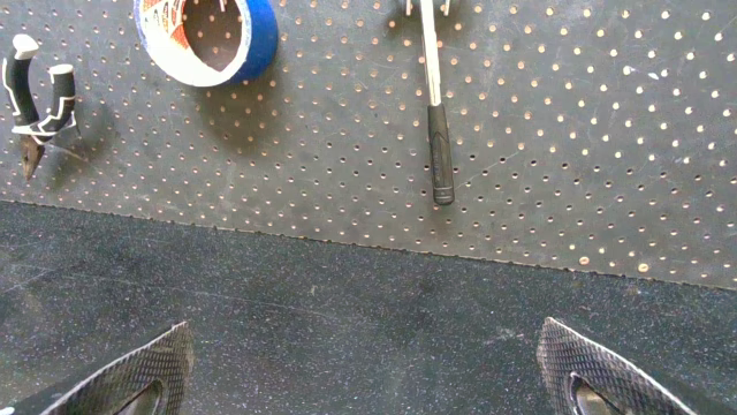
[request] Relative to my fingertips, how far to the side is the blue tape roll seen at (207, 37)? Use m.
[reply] left 0.143
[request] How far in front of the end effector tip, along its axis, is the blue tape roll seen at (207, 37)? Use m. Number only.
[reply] 0.281
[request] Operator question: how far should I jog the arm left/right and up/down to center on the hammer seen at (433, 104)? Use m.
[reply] right 0.050 / up 0.005
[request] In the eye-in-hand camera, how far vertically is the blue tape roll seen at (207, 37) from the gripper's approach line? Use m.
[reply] up 0.052
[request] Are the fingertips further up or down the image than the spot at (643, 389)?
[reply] up
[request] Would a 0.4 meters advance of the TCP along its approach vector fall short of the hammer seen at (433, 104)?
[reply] no
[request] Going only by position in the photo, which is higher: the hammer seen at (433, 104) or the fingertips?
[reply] the hammer seen at (433, 104)
